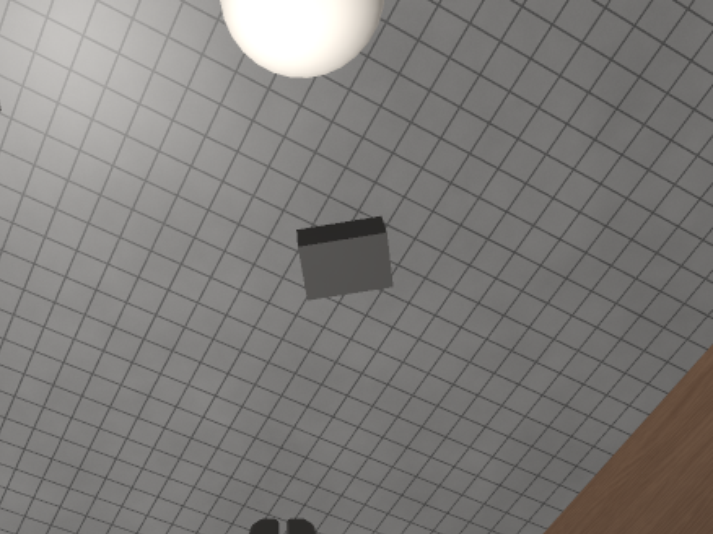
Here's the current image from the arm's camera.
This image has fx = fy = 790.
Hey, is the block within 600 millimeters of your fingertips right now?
yes

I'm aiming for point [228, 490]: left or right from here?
left

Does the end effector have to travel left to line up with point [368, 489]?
no

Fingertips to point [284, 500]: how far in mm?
approximately 415 millimeters

